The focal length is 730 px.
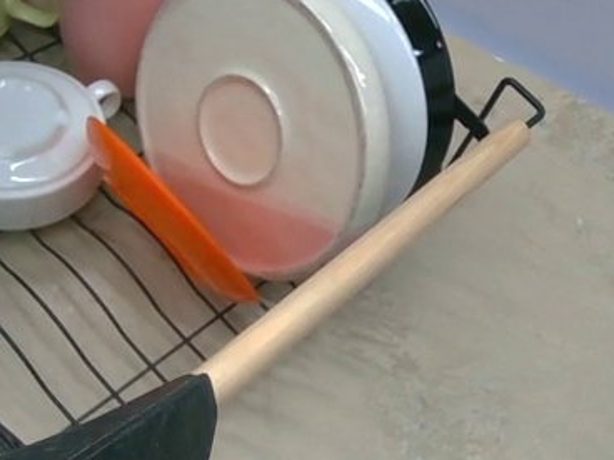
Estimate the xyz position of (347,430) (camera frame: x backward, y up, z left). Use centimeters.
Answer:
(-49.3, -13.5, -2.9)

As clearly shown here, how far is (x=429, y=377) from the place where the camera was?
20.41 inches

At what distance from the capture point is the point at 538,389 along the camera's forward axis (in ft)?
1.722

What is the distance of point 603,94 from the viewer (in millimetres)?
676

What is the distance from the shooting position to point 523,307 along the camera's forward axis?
1.827ft

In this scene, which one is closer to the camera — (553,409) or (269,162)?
(269,162)

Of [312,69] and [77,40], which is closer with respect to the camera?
[312,69]

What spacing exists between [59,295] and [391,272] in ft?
0.750

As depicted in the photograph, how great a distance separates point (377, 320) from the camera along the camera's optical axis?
1.753 ft

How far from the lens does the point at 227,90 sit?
0.472 m

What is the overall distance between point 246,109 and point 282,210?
68 mm

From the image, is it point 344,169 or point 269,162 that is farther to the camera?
point 269,162

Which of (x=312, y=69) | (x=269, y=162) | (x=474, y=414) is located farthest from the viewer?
(x=474, y=414)

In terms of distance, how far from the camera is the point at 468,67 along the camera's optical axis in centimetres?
67.5

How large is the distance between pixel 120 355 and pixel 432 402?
211 mm

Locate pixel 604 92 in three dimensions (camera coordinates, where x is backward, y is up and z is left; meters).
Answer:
(-0.674, 0.136, -0.294)

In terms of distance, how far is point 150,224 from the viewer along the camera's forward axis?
1.453 feet

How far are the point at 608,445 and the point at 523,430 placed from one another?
68 mm

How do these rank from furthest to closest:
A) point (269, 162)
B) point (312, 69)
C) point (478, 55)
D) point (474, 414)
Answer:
1. point (478, 55)
2. point (474, 414)
3. point (269, 162)
4. point (312, 69)

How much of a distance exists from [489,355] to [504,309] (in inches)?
1.67

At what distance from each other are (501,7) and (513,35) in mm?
33

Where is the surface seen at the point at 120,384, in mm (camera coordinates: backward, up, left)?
(-488, -97, 114)

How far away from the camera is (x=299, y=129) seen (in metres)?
0.442
